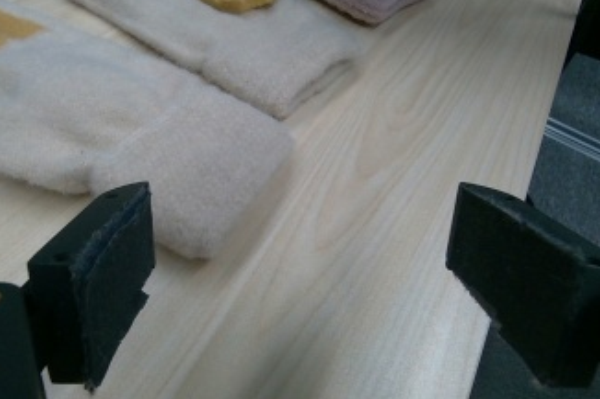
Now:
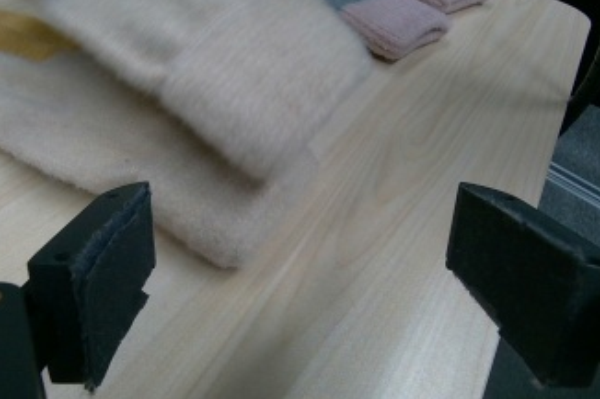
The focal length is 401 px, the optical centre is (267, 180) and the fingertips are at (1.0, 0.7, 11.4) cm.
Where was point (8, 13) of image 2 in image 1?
out of view
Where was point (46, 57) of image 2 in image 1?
out of view
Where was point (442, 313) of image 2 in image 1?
[430, 291]
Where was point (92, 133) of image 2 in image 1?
[46, 125]
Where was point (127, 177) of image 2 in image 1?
[81, 169]
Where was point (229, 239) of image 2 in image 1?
[192, 229]
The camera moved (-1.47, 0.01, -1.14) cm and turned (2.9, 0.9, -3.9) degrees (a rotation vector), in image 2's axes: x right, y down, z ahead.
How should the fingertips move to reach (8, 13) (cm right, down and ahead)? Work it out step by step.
Same point in image 1: out of view, so can't triangulate
Estimated depth ≈ 21.8 cm
Right of the camera ≈ -14.2 cm
Down from the camera ≈ -9.2 cm
From the fingertips = (right, down, depth) - fingertips = (-14.2, -9.2, 21.8) - (1.0, 0.7, 11.4) = (-15.2, -9.9, 10.4) cm
Between the fingers? no
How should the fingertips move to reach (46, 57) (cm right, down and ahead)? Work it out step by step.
Same point in image 1: out of view, so can't triangulate
Estimated depth ≈ 20.1 cm
Right of the camera = (x - centre x) · depth / focal length = (46 - 267) · 20.1 / 401 = -11.1 cm
Down from the camera = (y - centre y) · depth / focal length = (57 - 180) · 20.1 / 401 = -6.2 cm
From the fingertips = (right, down, depth) - fingertips = (-11.1, -6.2, 20.1) - (1.0, 0.7, 11.4) = (-12.1, -6.9, 8.7) cm
Between the fingers? no
